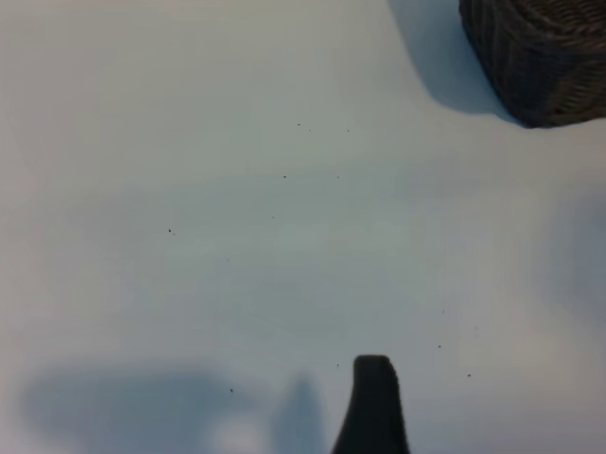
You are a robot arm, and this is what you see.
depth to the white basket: White basket not visible
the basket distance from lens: 209 millimeters
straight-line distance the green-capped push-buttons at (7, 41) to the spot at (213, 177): Can't see any green-capped push-buttons
